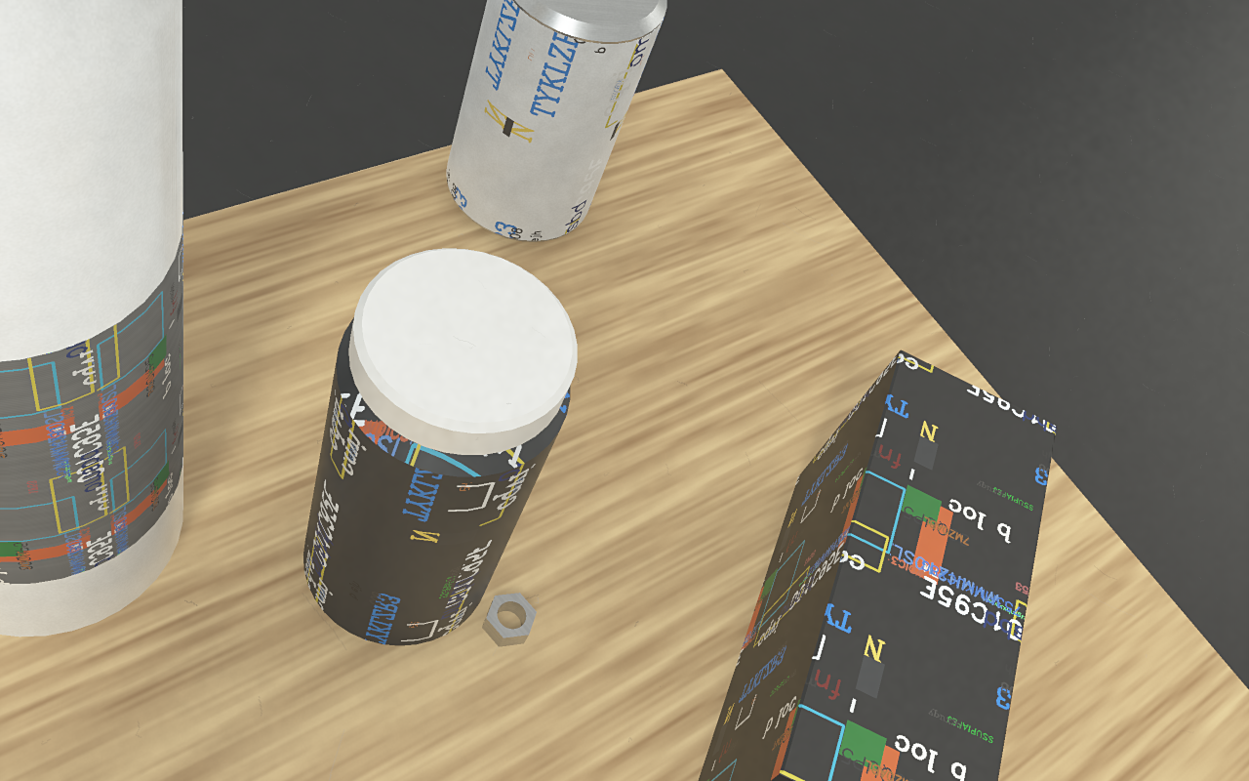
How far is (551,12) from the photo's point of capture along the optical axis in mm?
444

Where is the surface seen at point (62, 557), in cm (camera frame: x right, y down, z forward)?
(-16.2, 4.8, 35.5)

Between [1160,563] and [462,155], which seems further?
[1160,563]

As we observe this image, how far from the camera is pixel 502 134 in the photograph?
1.612 ft

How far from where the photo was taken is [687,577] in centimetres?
47.3

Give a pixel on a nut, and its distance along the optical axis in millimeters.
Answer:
(515, 607), 440 millimeters

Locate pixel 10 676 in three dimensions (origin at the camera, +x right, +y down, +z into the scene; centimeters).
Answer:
(-19.1, 8.9, 38.4)

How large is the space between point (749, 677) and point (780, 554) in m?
0.063

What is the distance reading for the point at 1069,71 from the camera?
94.93 inches

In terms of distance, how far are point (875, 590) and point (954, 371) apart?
0.221 m

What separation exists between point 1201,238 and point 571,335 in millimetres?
2189

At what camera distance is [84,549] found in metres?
0.357

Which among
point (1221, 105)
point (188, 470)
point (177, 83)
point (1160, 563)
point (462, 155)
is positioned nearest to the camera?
point (177, 83)

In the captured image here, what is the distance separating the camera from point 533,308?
338 mm

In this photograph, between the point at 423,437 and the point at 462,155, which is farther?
the point at 462,155

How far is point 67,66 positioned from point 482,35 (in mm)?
274

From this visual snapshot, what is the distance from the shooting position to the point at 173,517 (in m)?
0.401

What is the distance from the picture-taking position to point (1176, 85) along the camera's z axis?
2.494 m
